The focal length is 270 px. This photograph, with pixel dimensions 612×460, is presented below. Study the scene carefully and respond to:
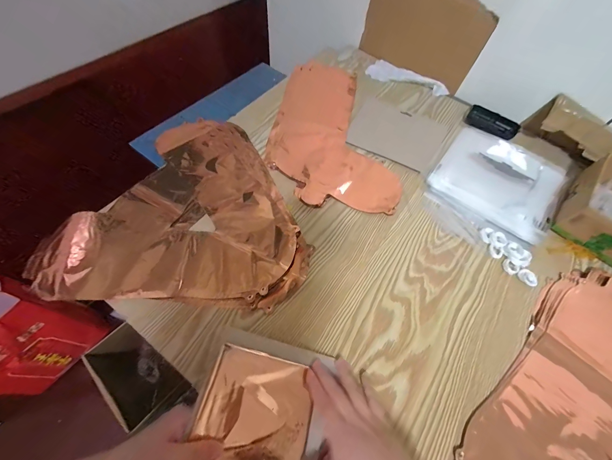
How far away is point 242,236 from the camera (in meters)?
0.436

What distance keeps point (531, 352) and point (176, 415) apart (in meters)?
0.467

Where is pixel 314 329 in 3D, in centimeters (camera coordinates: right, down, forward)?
(1.2, 13.9, 37.9)

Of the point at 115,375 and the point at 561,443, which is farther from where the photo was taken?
the point at 115,375

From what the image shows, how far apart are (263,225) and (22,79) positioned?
0.640 m

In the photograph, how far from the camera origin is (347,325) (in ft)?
1.264

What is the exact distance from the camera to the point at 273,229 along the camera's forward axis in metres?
0.445

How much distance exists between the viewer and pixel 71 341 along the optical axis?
916 mm

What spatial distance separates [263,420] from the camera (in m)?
0.310

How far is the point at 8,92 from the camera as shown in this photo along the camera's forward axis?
586 millimetres

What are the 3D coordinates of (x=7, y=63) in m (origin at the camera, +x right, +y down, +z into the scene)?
(-0.575, -0.320, 0.520)

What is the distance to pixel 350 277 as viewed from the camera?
0.420 meters

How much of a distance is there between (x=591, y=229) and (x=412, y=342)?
0.371 metres

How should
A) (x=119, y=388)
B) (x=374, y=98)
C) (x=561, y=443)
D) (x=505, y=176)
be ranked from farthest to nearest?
(x=119, y=388) > (x=374, y=98) > (x=505, y=176) > (x=561, y=443)

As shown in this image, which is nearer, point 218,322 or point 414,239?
point 218,322

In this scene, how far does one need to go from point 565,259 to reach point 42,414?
1569 mm

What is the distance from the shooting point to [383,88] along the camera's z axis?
0.669m

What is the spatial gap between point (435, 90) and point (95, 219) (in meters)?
0.777

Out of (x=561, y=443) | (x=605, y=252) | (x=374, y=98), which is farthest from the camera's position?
(x=374, y=98)

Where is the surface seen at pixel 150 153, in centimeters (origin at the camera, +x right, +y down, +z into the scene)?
(-34.8, -17.1, 60.5)

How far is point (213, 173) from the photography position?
1.650 feet

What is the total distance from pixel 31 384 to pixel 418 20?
1550 millimetres

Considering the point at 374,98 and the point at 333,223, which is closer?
the point at 333,223
